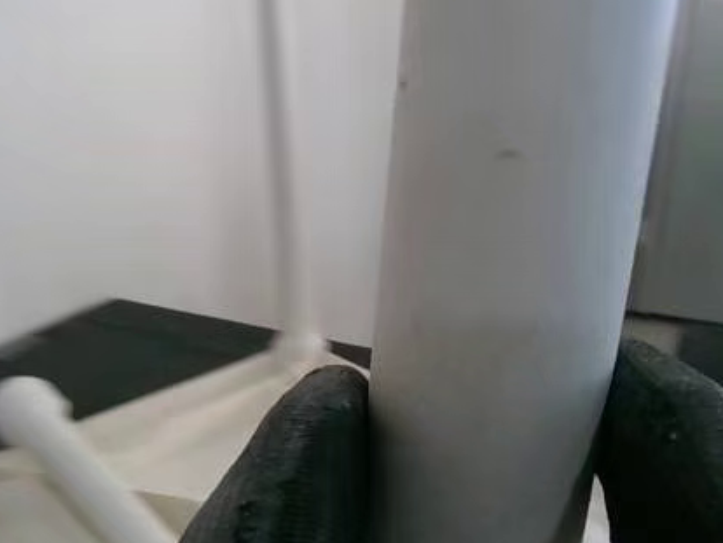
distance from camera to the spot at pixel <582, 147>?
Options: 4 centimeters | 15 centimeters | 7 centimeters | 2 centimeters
7 centimeters

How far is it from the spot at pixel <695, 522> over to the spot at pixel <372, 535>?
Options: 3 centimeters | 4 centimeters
4 centimeters

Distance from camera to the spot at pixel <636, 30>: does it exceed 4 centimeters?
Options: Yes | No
Yes

